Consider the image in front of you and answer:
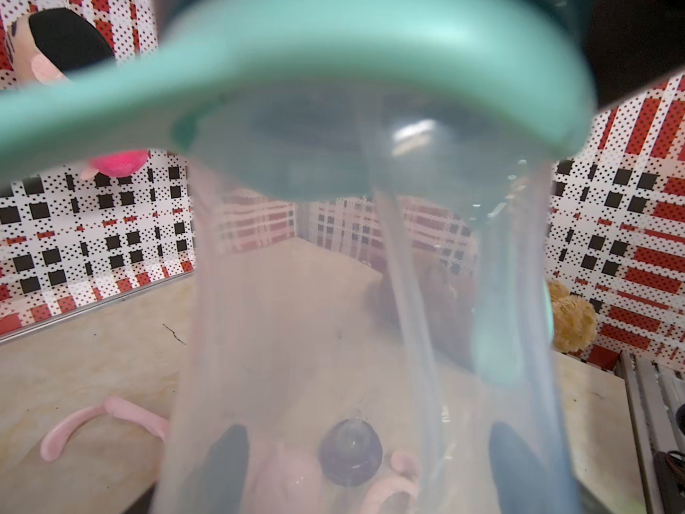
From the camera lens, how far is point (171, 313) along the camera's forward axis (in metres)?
0.531

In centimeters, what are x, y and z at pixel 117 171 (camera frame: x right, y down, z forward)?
(-29.4, -10.6, 44.3)

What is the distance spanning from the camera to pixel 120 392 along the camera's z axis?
38.9 cm

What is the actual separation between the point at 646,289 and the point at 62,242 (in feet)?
3.005

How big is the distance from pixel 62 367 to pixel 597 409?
0.685m

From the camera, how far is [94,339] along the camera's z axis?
0.463 meters

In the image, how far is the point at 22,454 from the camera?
0.320m

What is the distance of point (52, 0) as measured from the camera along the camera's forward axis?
42.4 cm

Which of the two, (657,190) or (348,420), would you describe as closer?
(348,420)

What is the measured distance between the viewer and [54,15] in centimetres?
37.3

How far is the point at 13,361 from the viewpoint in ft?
1.380

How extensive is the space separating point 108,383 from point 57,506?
0.135 m

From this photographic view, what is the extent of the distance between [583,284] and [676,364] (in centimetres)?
17.3

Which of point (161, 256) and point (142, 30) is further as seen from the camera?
point (161, 256)

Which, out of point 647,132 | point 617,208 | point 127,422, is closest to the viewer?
point 127,422

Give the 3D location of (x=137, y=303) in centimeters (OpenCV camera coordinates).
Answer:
(-33.0, 7.0, 54.7)

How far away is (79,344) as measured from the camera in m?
0.454

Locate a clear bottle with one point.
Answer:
(350, 317)
